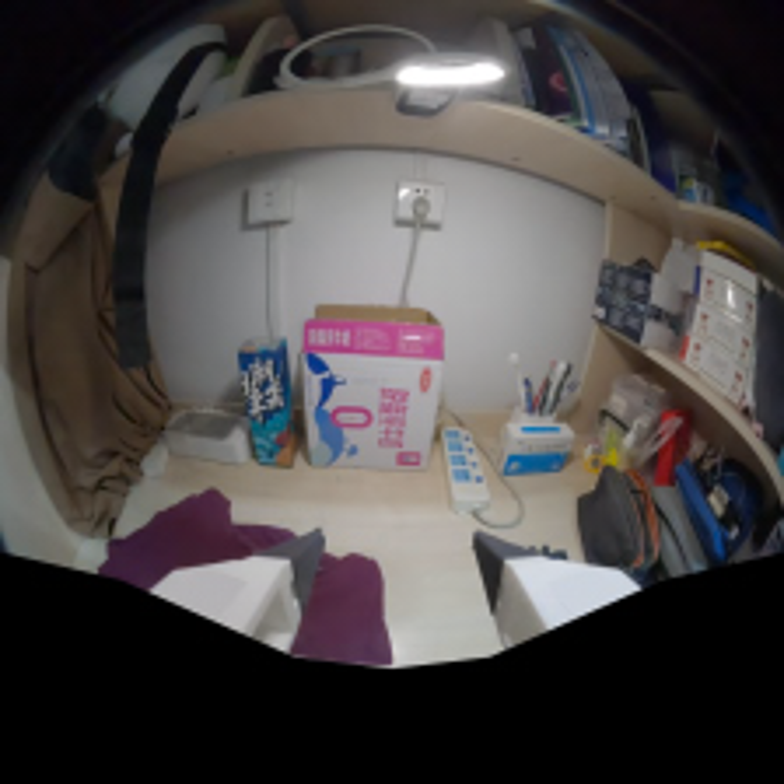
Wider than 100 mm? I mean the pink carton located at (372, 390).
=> Yes.
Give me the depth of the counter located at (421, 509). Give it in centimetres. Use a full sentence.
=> Along the camera's viewing axis, the counter located at (421, 509) is 48.3 cm out.
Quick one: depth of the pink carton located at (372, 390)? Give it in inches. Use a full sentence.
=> The distance between the lens and the pink carton located at (372, 390) is 19.3 in.
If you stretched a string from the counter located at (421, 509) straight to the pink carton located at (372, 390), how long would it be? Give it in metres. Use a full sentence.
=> The segment joining the counter located at (421, 509) and the pink carton located at (372, 390) has a length of 0.214 m.
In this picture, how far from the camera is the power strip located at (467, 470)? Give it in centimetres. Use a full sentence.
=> Looking through the camera, the power strip located at (467, 470) is about 52.7 cm away.
